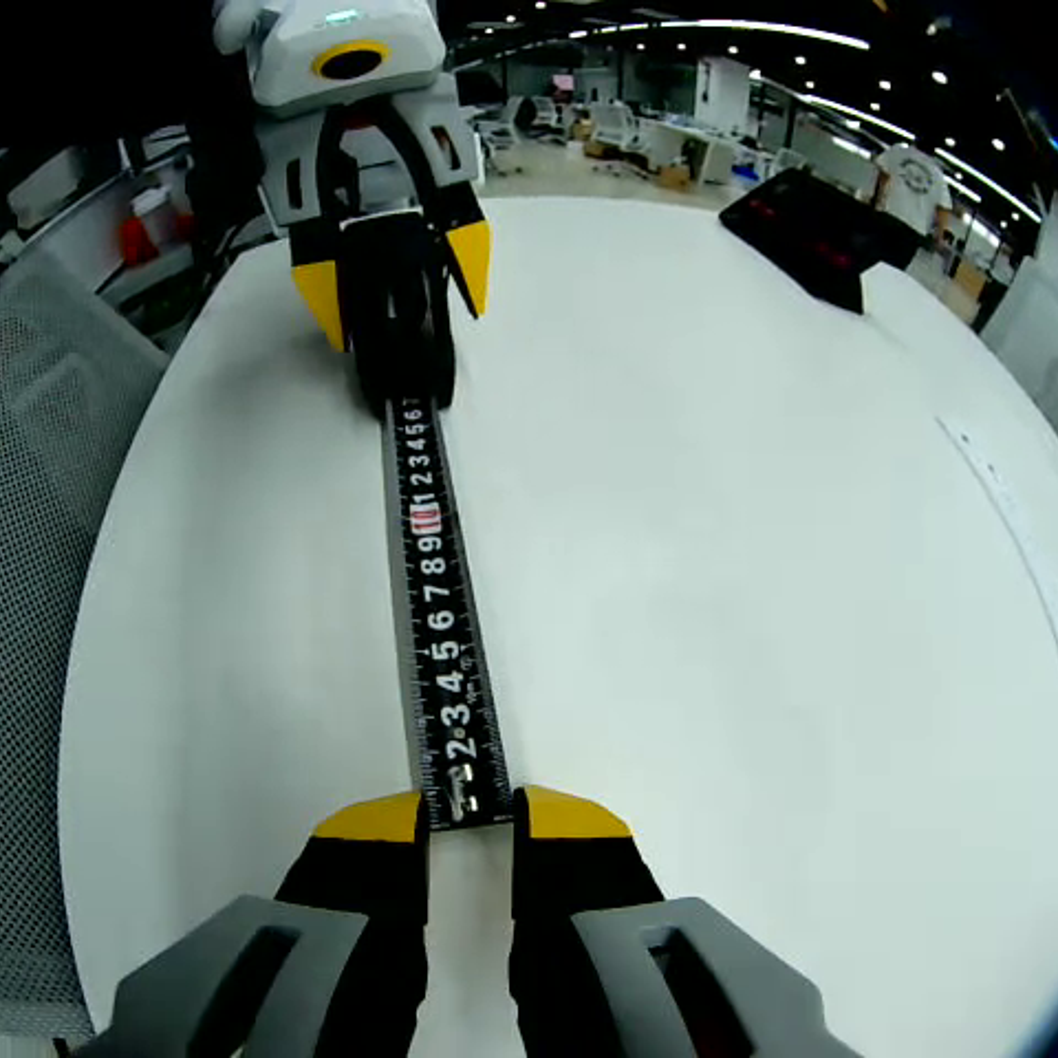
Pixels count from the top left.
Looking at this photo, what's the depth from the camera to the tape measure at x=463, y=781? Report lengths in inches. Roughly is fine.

5 in

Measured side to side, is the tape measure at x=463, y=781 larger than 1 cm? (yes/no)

Yes

